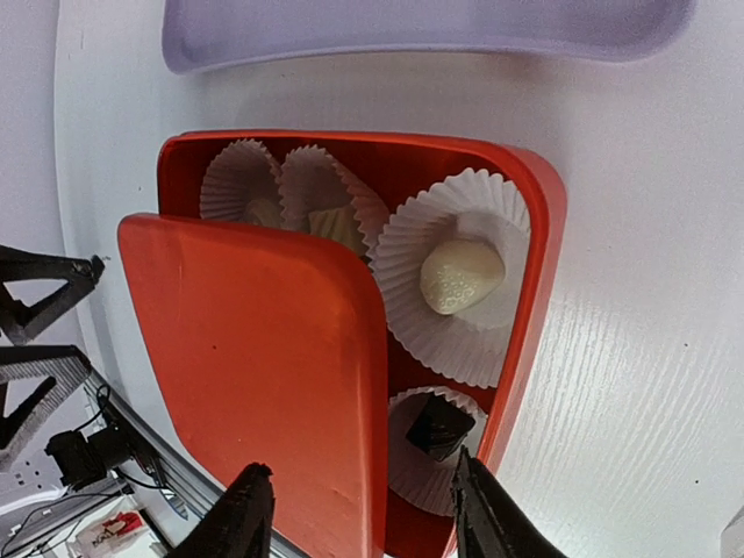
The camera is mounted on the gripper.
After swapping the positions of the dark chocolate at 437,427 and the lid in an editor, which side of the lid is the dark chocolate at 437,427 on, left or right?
Left

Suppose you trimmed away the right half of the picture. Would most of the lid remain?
Yes

